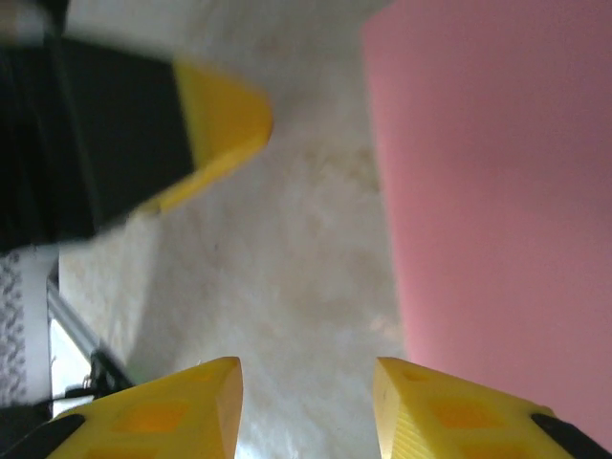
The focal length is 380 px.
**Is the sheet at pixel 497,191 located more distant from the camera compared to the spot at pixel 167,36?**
No.

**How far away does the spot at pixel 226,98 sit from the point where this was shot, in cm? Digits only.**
12.1

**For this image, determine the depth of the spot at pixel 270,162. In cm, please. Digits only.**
23.6

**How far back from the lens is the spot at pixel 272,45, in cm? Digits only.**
22.6

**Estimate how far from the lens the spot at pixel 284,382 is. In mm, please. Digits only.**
247

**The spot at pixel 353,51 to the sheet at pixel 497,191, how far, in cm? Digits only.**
10.0

